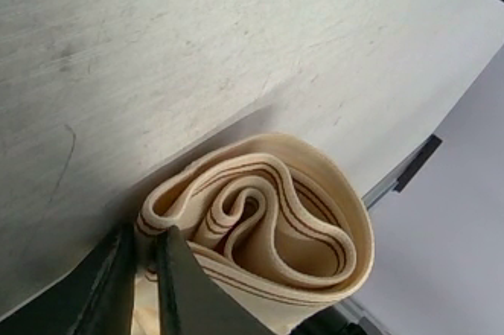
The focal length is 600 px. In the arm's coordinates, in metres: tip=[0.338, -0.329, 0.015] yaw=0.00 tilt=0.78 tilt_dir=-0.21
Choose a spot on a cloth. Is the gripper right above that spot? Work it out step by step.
Cloth: at (274, 223)
Going straight down, the gripper lands at: (131, 221)
Gap right in the picture ≈ 0.027 m
Gap up in the picture ≈ -0.004 m
Picture right, in the arm's axes = (cos(yaw), sin(yaw)) = (cos(0.00), sin(0.00)) = (1.000, 0.000)
Picture up, in the arm's axes = (-sin(yaw), cos(yaw)) = (0.000, 1.000)
Move = gap right * picture right + gap up * picture up = 0.027 * (1.000, 0.000) + (-0.004) * (0.000, 1.000) = (0.027, -0.004) m
New position = tip + move = (0.338, -0.329) + (0.027, -0.004) = (0.365, -0.333) m
Length of the move = sqrt(0.027^2 + (-0.004)^2) = 0.027 m
Lined up (within 0.02 m)? 0.027 >= 0.02, so no
